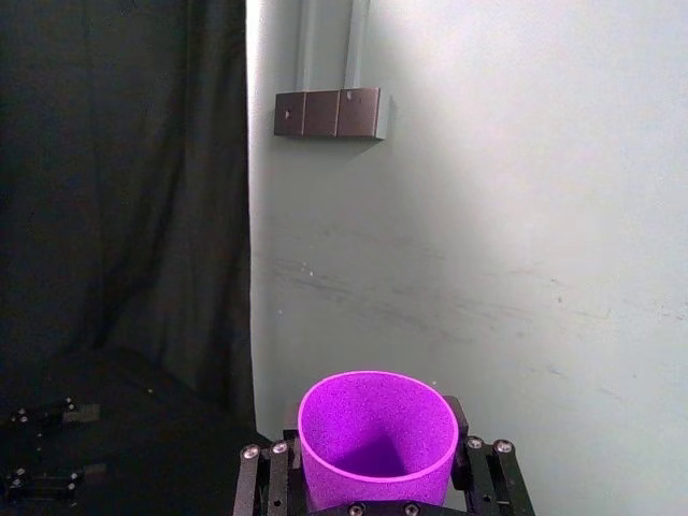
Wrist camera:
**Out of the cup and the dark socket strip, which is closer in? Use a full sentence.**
Between the cup and the dark socket strip, the one more in the foreground is the cup.

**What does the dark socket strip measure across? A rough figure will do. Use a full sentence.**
The real width of the dark socket strip is roughly 4 inches.

